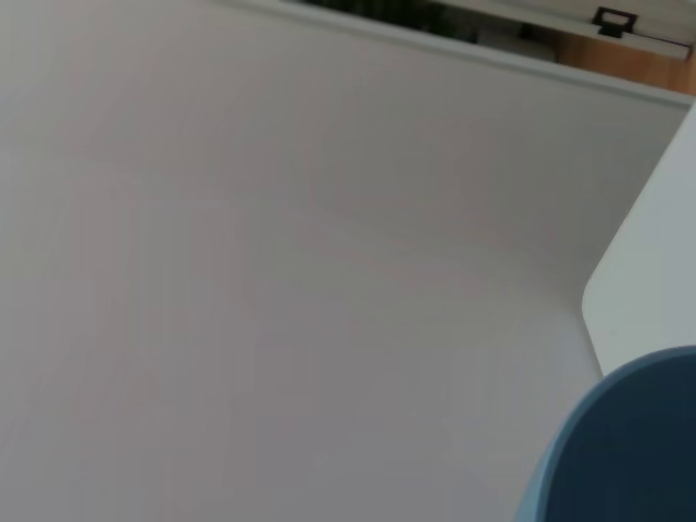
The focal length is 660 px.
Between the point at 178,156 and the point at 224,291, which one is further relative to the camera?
the point at 178,156

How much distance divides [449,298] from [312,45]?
554 mm

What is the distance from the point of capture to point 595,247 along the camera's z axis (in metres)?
0.80

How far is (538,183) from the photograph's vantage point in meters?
0.89

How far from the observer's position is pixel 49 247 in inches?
23.36

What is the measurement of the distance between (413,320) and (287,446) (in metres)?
0.19

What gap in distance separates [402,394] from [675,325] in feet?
0.73

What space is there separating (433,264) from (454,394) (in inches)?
6.72

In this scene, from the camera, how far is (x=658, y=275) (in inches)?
22.36

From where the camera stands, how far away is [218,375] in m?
0.53

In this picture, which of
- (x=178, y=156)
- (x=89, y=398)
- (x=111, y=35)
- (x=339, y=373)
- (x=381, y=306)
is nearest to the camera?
(x=89, y=398)

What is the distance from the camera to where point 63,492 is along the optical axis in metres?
0.43

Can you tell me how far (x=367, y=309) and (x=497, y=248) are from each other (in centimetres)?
20.6

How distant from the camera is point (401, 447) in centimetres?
51.7

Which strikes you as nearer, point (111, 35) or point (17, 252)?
point (17, 252)

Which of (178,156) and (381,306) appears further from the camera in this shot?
(178,156)

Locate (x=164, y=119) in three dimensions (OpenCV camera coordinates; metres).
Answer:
(-0.208, -0.172, 0.789)

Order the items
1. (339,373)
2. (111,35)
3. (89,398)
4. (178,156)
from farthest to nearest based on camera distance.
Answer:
(111,35), (178,156), (339,373), (89,398)

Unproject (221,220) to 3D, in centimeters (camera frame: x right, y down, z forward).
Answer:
(-12.2, -4.5, 67.5)

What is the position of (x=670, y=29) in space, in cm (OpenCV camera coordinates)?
(95.0, -67.6, 192.6)

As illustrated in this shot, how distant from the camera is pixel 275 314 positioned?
594 millimetres

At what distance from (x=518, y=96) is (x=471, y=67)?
9.9 cm

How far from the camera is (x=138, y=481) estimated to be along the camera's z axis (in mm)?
449
